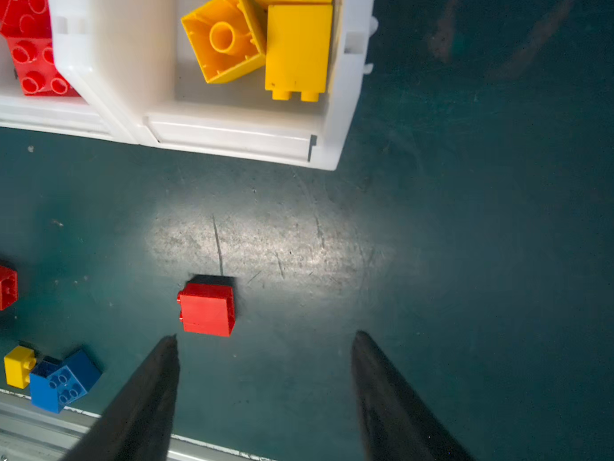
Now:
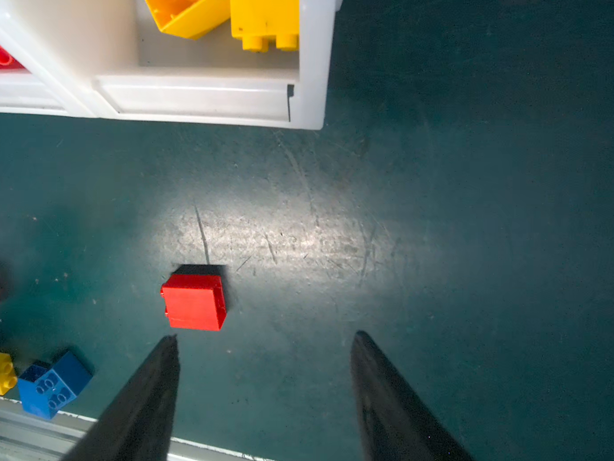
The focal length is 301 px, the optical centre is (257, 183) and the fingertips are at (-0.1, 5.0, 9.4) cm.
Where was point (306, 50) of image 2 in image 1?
[332, 114]
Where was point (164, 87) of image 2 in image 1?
[204, 127]
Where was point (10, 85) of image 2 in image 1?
[65, 113]
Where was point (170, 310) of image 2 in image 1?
[185, 316]
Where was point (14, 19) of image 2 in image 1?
[95, 72]
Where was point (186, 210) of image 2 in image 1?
[206, 226]
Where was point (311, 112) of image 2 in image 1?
[329, 157]
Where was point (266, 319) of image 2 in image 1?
[271, 328]
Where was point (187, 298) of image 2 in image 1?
[202, 306]
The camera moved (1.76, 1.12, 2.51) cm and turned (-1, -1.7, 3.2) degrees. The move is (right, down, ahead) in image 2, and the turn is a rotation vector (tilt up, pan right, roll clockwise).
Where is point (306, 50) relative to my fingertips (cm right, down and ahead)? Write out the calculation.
Match in image 1: (332, 114)
Lens distortion: small, but non-square pixels can throw off triangulation
Estimated depth ~ 10.3 cm
Right of the camera ~ 1.7 cm
Down from the camera ~ -4.3 cm
From the fingertips = (right, down, depth) - fingertips = (1.7, -4.3, 10.3) - (-0.1, 5.0, 9.4) = (1.8, -9.3, 0.9) cm
Between the fingers? no
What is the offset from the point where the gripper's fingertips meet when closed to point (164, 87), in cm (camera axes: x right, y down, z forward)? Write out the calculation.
Match in image 1: (204, 127)
Lens distortion: small
With the camera's turn undone = (204, 127) rotated by (1, 1.7, -3.2) degrees = (210, 125)
Disparity in x = 210 - 164 = 46 px
Pixels from centre = 210 - 257 = -47 px
Depth = (focal length * move right - pixels from centre * move ahead) / disparity = (301 * 1.76 - (-47) * 2.51) / 46 = (529.76 - (-117.97)) / 46 = 647.73 / 46 = 14.1 cm
Right of the camera ~ -4.4 cm
Down from the camera ~ -4.2 cm
From the fingertips = (right, down, depth) - fingertips = (-4.4, -4.2, 14.1) - (-0.1, 5.0, 9.4) = (-4.3, -9.2, 4.7) cm
Between the fingers? no
